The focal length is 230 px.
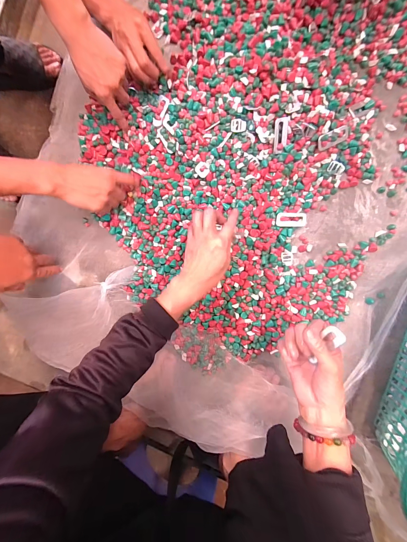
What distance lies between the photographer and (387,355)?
486mm

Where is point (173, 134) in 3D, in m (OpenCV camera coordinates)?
(-0.059, -0.274, 0.467)

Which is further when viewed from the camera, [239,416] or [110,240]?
[110,240]

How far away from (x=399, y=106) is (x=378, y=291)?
1.166 feet

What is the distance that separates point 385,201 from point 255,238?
268mm

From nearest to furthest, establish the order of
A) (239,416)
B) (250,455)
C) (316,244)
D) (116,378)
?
1. (116,378)
2. (250,455)
3. (239,416)
4. (316,244)

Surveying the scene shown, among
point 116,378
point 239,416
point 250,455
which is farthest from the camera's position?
point 239,416

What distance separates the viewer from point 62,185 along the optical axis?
0.374 m

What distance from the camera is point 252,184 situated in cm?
46.5

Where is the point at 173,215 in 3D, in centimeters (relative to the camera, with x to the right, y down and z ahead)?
(-6.2, -11.4, 48.1)

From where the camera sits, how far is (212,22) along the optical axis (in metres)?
0.451

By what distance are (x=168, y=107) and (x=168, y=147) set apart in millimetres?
74

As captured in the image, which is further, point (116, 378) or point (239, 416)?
point (239, 416)

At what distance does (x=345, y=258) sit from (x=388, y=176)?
0.578ft

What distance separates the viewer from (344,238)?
0.471 m

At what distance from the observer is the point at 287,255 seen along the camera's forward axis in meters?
0.480

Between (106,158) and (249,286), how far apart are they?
398 millimetres

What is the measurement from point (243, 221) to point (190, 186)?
0.136m

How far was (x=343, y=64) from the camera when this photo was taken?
1.454 feet

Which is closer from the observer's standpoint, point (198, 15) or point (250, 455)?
point (250, 455)

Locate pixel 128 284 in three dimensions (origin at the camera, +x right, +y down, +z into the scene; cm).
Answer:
(-15.9, 2.8, 49.5)

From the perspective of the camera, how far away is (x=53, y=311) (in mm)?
469

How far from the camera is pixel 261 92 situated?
429mm
